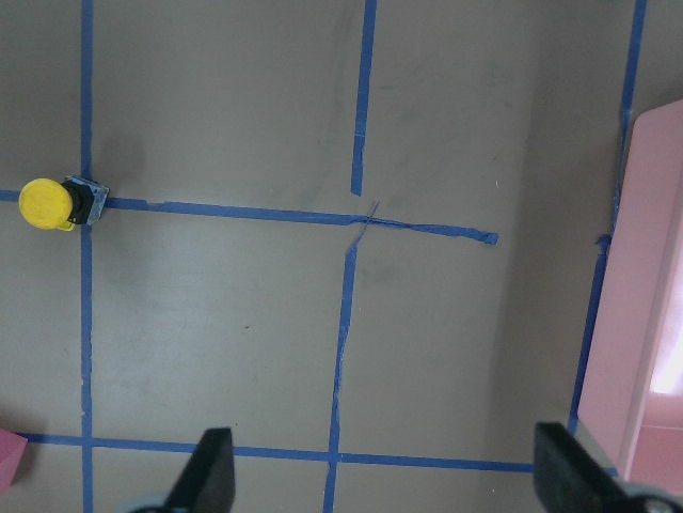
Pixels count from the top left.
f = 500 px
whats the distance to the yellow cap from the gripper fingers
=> approx. 33 centimeters
